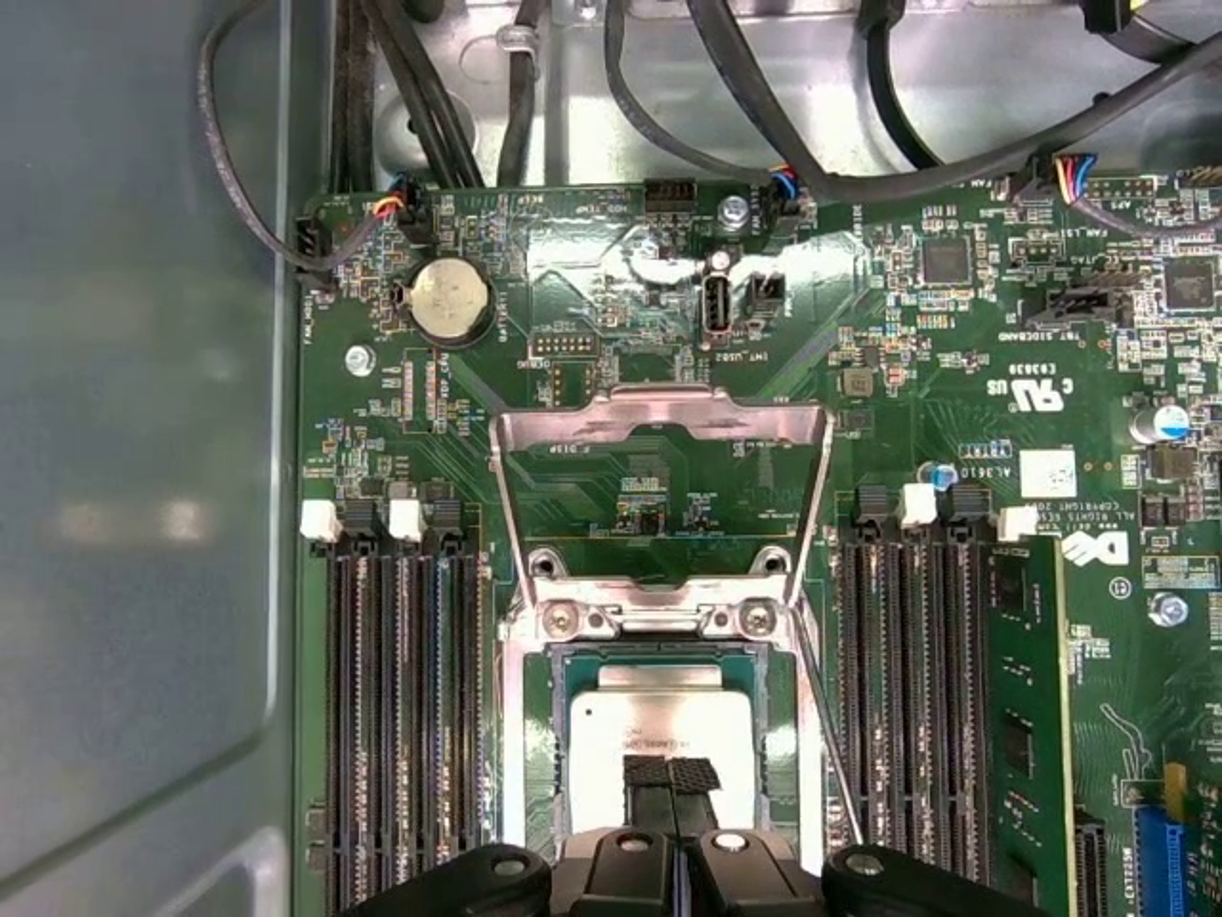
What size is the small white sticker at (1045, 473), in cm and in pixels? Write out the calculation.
Real size ≈ 1.3 cm
Endpoints: (1020, 473), (1075, 473)
Apparent size = 1075 - 1020 = 55 px
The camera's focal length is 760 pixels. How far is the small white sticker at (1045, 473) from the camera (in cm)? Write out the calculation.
Depth = focal length · real size / apparent size = 760 · 1.3 / 55 = 18.0 cm
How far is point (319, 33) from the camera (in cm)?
20.3
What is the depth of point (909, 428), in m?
0.18
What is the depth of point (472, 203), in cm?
19.3
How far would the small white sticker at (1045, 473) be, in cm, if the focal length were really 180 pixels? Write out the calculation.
Depth = focal length · real size / apparent size = 180 · 1.3 / 55 = 4.3 cm
